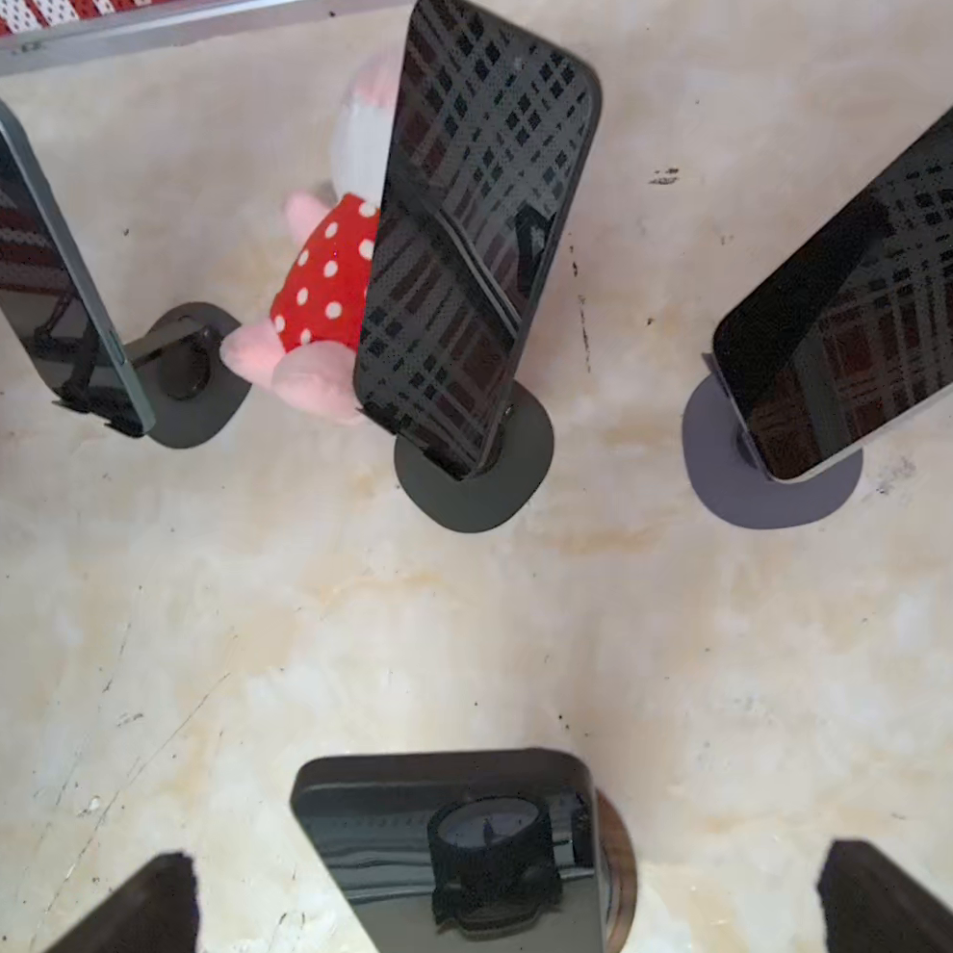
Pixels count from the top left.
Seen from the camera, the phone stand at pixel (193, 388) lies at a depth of 0.38 meters.
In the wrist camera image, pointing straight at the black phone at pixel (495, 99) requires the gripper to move up.
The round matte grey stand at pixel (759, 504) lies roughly 0.26 meters from the fingertips.
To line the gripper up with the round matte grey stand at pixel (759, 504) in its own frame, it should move 0.12 meters to the right and 0.04 meters down.
